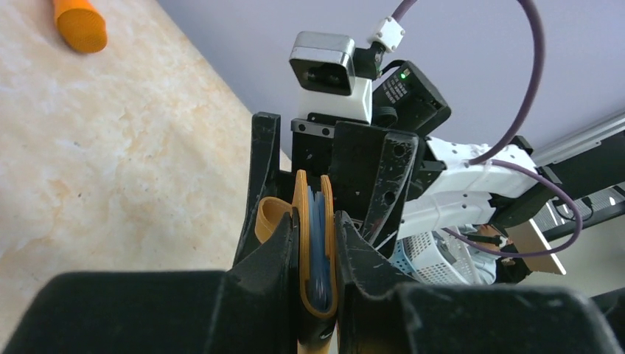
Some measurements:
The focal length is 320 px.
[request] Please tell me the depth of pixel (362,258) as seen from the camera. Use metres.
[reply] 0.089m
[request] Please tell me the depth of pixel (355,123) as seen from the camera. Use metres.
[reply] 0.233m
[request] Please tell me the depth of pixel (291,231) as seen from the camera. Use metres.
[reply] 0.114m
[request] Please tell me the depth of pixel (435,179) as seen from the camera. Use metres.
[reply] 0.372m
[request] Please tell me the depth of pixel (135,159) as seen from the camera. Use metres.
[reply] 0.382m
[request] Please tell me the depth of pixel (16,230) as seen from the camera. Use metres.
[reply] 0.252m
